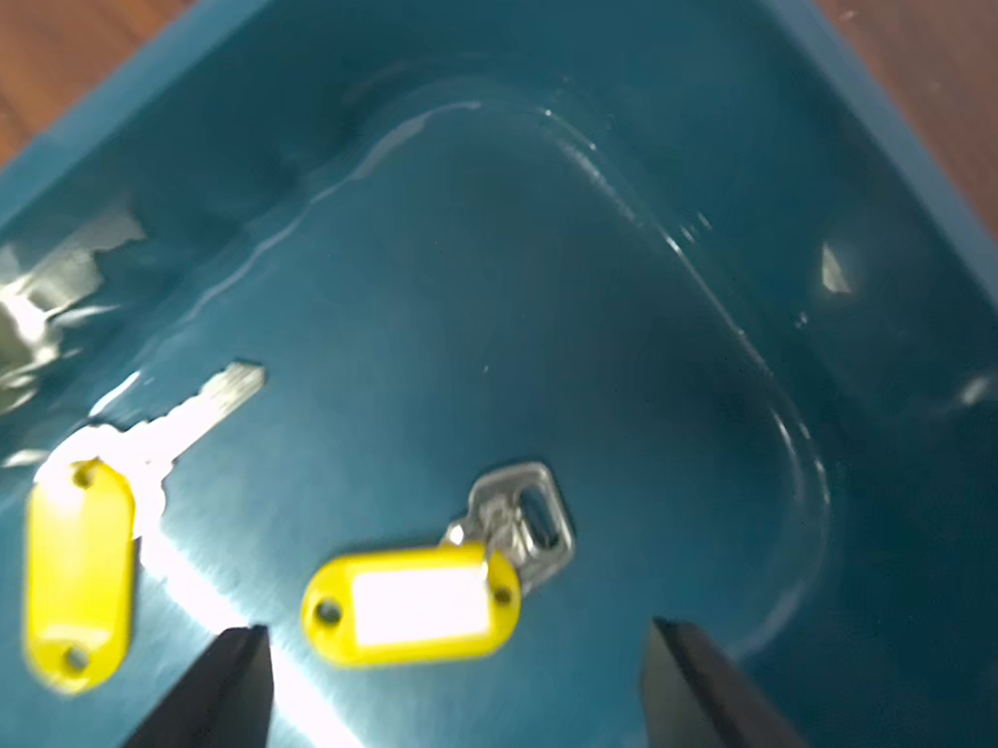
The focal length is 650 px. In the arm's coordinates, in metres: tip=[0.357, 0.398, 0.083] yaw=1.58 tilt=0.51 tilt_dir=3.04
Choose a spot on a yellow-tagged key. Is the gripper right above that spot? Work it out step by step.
Yellow-tagged key: at (406, 603)
Going straight down, the gripper lands at: (423, 541)
Gap right in the image ≈ -0.004 m
Gap up in the image ≈ -0.012 m
Image right, in the arm's axes = (cos(yaw), sin(yaw)) = (cos(1.58), sin(1.58)) = (-0.009, 1.000)
Image up, in the arm's axes = (-sin(yaw), cos(yaw)) = (-1.000, -0.009)
Move = gap right × image right + gap up × image up = -0.004 × (-0.009, 1.000) + (-0.012) × (-1.000, -0.009) = (0.012, -0.004) m
New position = tip + move = (0.357, 0.398) + (0.012, -0.004) = (0.369, 0.394) m
Length of the move = √(0.012² + (-0.004)²) = 0.013 m
Lined up (within 0.02 m)? 0.013 < 0.02, so yes
